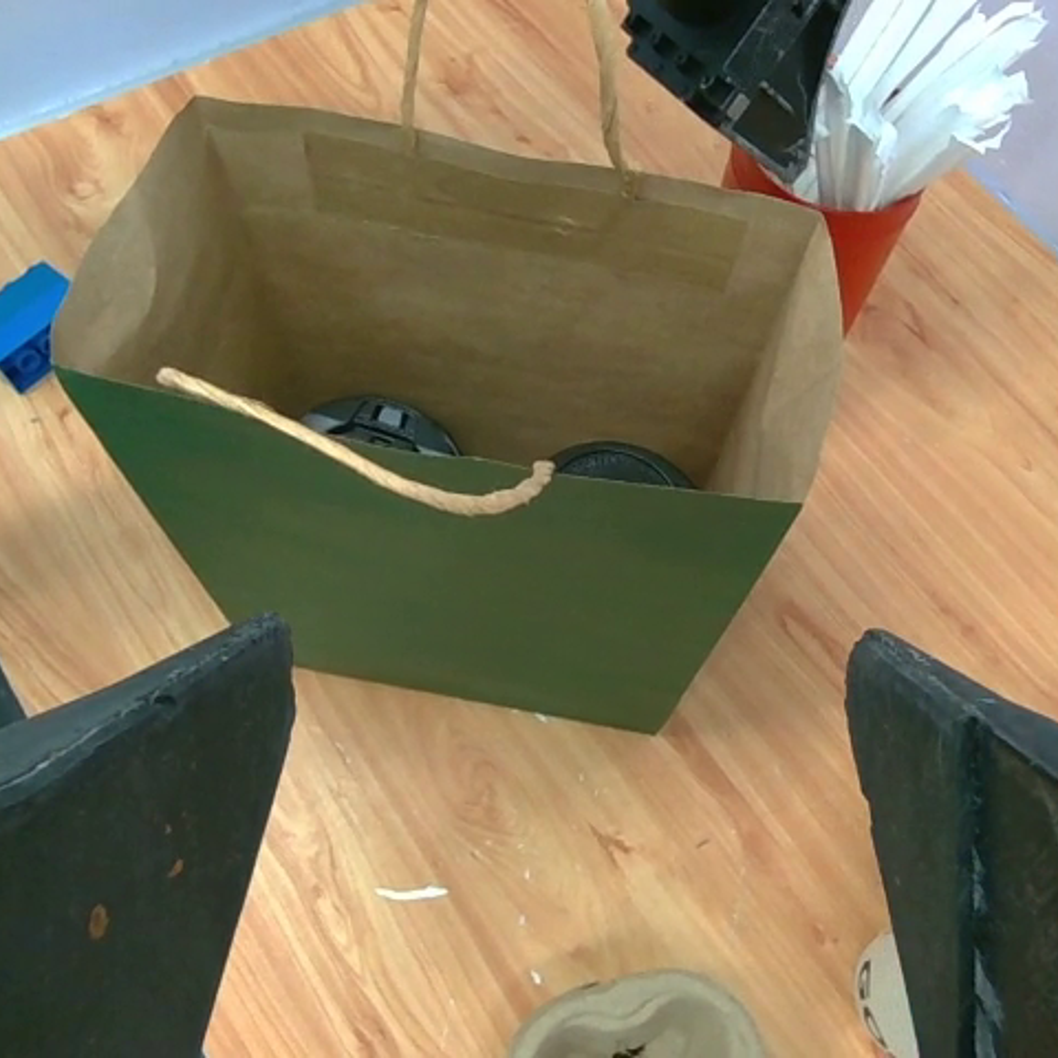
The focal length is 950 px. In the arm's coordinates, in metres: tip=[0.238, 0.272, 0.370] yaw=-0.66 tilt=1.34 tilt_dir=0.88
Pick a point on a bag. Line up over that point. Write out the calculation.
Bag: pixel (338, 254)
Spot straight below the gripper: (510, 879)
Offset right in the image ≈ -0.080 m
Offset up in the image ≈ 0.201 m
Image right, in the arm's axes = (cos(yaw), sin(yaw)) = (cos(-0.66), sin(-0.66)) = (0.790, -0.613)
Image up, in the arm's axes = (-sin(yaw), cos(yaw)) = (0.613, 0.790)
Move = offset right × image right + offset up × image up = -0.080 × (0.790, -0.613) + 0.201 × (0.613, 0.790) = (0.060, 0.208) m
Target = tip + move = (0.238, 0.272) + (0.060, 0.208) = (0.298, 0.480) m
Distance to move = √(0.060² + 0.208²) = 0.216 m
Lined up before the move (within 0.02 m)? 0.216 ≥ 0.02, so no
